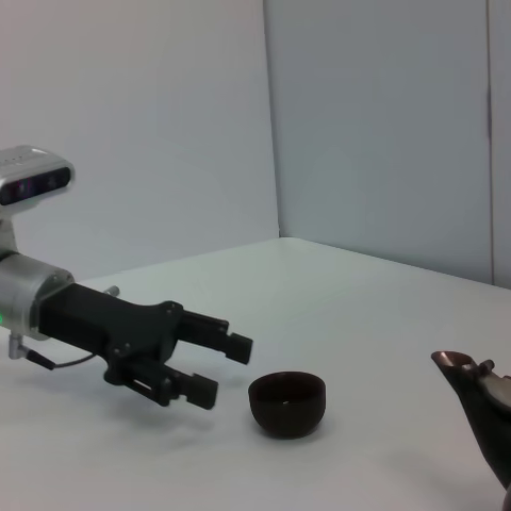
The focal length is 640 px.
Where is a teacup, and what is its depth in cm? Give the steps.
Position in the image: (287, 402)
Endpoints: (250, 405), (325, 405)
Span in pixels = 325 − 250 = 75 px
True span ≈ 4.8 cm
Distance from the camera = focal length × true span / span in pixels = 640 × 4.8 / 75 = 41.0 cm
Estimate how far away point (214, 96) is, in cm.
90.5
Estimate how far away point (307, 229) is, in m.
0.951
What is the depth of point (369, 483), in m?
0.365
